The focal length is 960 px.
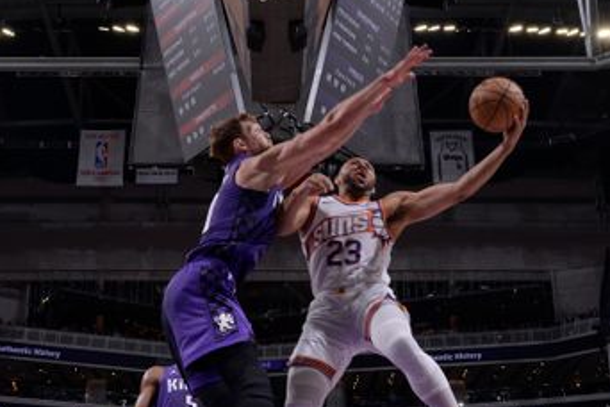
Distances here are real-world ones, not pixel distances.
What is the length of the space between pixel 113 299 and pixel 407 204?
113 ft

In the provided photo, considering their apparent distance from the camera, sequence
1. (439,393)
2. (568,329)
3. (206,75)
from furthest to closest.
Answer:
(568,329) → (206,75) → (439,393)

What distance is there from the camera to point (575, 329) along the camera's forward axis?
33.6m

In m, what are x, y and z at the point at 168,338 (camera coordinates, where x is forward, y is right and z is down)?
(4.42, -0.64, 0.63)

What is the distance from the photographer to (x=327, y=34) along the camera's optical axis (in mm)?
12686

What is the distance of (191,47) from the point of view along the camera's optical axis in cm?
1284

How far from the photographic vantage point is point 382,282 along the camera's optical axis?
5.35 m

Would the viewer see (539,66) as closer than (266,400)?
No

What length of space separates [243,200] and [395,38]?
9.84m

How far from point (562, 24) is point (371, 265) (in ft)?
79.0

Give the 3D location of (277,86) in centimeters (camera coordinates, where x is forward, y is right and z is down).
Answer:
(1349, -40, -163)

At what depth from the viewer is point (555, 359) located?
33.5 meters

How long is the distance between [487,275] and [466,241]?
1.47 metres

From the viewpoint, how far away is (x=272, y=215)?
14.6 ft

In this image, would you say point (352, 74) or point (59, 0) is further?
point (59, 0)

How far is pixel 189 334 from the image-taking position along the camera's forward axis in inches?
162

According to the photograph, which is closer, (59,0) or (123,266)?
(59,0)

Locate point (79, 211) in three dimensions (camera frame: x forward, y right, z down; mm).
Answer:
(35223, -8392, 310)

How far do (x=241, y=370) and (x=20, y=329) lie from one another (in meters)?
30.6

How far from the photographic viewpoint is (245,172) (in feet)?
13.9

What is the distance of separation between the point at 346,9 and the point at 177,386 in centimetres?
702

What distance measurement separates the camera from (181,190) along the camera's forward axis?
3485 centimetres

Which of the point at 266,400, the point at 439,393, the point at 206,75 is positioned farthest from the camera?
the point at 206,75
